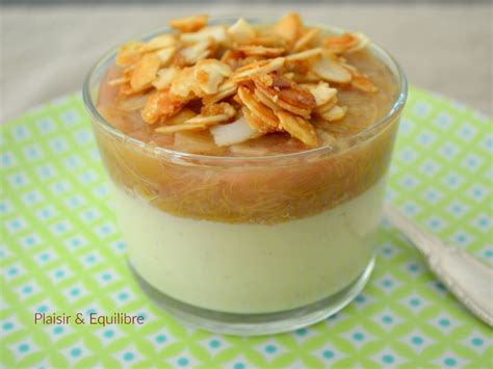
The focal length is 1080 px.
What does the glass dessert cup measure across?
8.4 centimeters.

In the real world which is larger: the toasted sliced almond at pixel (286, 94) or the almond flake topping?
The almond flake topping.

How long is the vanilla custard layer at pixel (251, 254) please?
6.6 centimeters.

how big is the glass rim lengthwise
8.4 centimeters.

